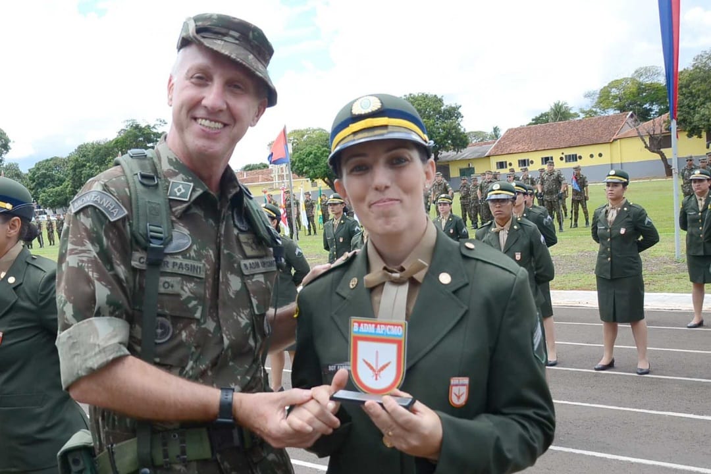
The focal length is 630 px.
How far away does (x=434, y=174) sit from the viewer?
7.51 ft

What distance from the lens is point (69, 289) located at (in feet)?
6.29

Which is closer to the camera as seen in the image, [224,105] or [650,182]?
[224,105]

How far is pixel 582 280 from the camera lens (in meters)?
15.0

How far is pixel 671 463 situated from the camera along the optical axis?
17.7ft

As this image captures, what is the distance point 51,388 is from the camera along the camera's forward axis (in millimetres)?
3596

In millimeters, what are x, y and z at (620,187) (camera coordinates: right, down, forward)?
(3620, -670, 8539)

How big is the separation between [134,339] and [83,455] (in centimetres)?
48

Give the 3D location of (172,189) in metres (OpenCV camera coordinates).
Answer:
(-0.65, -0.17, 2.23)

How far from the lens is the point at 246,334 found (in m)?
2.31

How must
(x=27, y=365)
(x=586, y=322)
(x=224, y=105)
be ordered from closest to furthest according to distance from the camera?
1. (x=224, y=105)
2. (x=27, y=365)
3. (x=586, y=322)

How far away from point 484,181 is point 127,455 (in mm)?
27657

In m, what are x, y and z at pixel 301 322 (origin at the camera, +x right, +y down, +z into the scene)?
(-0.19, 0.31, 2.26)

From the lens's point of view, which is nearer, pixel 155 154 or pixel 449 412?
pixel 449 412

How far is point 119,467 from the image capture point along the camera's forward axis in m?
2.09

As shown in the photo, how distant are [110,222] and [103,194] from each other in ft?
0.34

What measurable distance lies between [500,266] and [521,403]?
1.42 feet

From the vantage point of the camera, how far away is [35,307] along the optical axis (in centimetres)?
365

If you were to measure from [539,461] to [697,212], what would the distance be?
6789 millimetres

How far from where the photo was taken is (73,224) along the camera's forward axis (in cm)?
200

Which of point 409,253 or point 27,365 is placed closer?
point 409,253

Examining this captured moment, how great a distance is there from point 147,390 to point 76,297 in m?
0.36

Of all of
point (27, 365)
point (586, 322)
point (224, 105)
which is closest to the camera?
point (224, 105)
